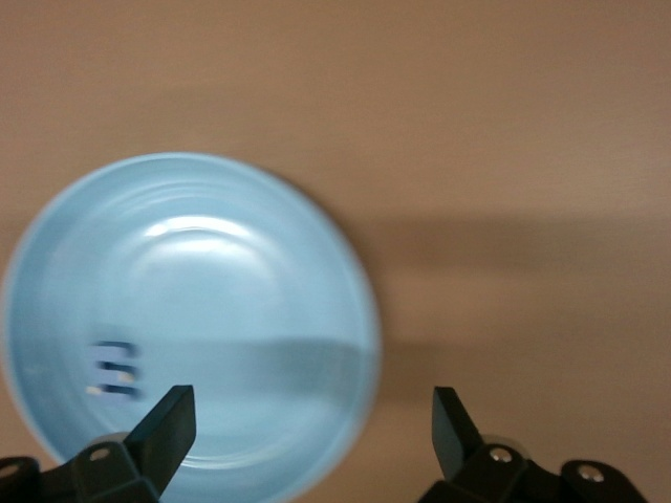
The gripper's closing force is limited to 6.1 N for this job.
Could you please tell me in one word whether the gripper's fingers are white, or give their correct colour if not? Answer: Black
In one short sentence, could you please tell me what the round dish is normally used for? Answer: It is normally used for holding or serving food.
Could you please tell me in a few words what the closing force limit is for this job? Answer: 6.1 N
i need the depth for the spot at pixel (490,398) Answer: approximately 23.3 centimeters
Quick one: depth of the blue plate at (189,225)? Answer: approximately 22.6 centimeters
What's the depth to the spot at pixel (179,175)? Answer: approximately 21.2 centimeters
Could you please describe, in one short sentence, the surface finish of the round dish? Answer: It has a smooth, glossy finish that reflects light.
